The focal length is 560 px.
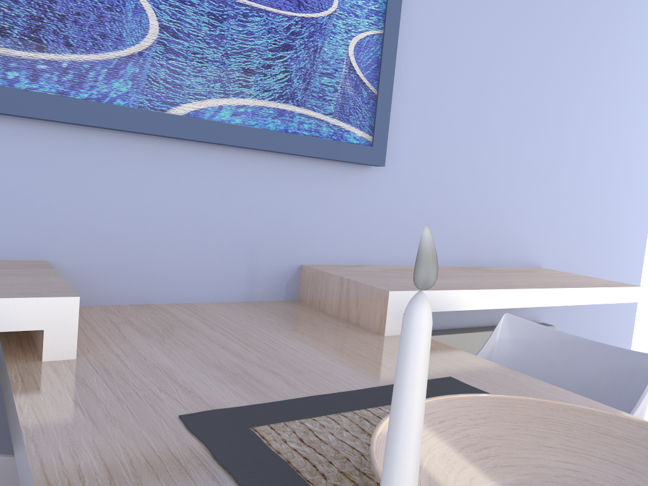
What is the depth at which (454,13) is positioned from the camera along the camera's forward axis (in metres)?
2.10

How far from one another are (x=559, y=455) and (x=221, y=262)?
1.17 metres

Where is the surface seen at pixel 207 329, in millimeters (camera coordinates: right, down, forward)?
(-290, 215, 1394)

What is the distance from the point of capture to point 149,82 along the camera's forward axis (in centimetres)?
147

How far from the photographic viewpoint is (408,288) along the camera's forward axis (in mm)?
1564

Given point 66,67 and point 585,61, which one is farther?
point 585,61

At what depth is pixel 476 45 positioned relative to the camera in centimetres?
218

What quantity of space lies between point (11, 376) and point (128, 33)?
89 cm

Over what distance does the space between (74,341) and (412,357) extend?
37.1 inches

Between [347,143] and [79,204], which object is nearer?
[79,204]

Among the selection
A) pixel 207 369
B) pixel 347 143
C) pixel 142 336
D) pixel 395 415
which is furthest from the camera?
pixel 347 143

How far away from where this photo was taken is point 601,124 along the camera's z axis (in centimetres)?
270

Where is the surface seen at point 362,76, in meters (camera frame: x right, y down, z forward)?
(0.13, -0.54, 1.83)

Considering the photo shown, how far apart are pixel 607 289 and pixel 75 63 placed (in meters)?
1.89

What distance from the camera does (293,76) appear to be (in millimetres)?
1694

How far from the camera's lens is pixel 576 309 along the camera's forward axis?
2.77 metres

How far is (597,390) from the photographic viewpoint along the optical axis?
1.40 metres

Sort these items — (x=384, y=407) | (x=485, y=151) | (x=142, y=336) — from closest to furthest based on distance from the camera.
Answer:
1. (x=384, y=407)
2. (x=142, y=336)
3. (x=485, y=151)

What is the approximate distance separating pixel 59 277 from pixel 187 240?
46 centimetres

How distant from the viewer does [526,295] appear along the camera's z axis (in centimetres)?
181

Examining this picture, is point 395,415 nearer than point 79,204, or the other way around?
point 395,415

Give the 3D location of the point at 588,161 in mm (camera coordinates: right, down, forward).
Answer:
(1264, -388, 2678)

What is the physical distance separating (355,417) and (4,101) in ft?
3.50
